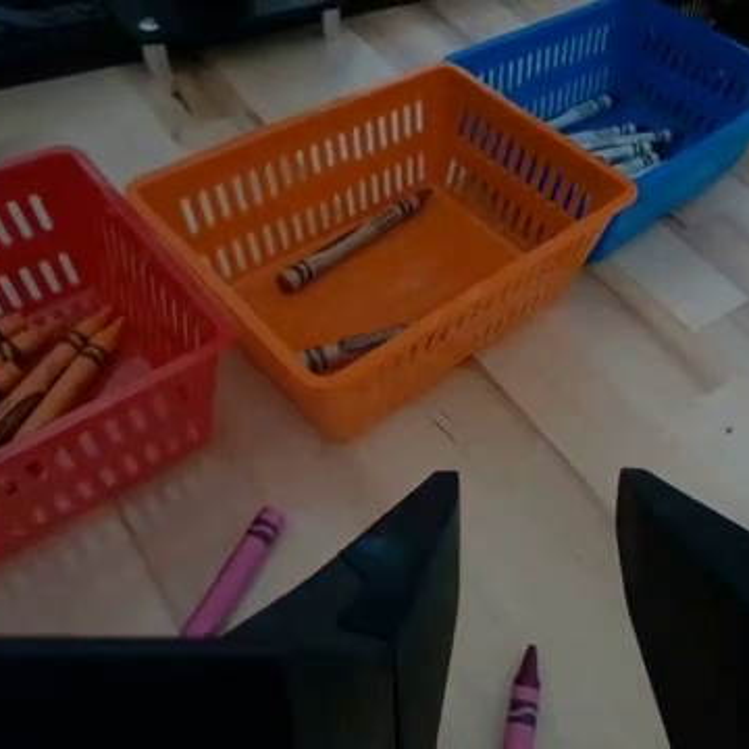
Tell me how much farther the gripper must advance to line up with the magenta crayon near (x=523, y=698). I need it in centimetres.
That'd be 5.4 centimetres.

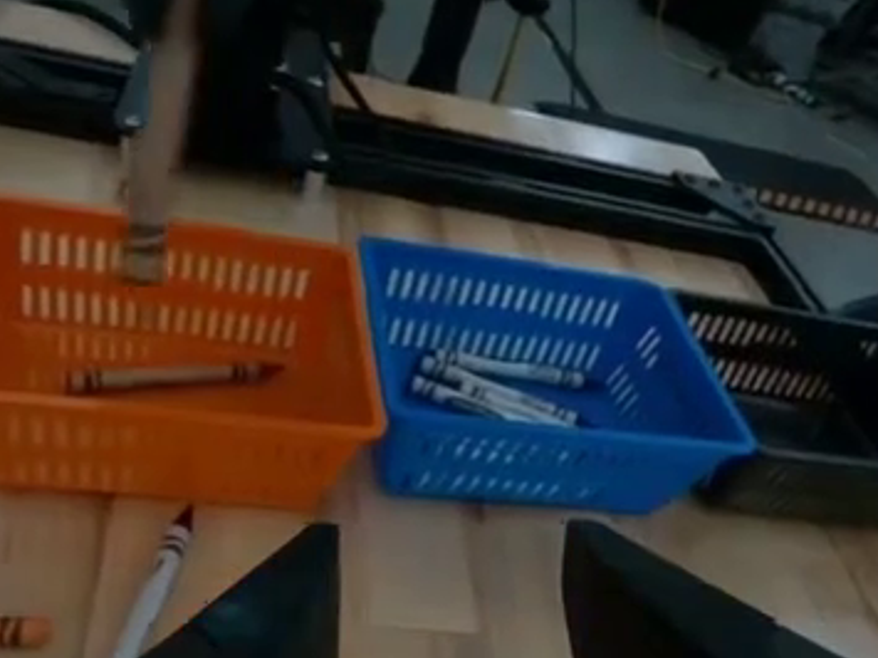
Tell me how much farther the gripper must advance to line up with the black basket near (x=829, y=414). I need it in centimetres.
That'd be 32.1 centimetres.

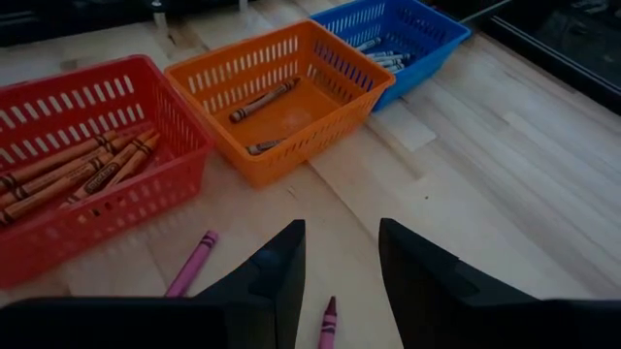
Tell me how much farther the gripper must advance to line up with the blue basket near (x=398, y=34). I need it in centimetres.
That'd be 34.9 centimetres.

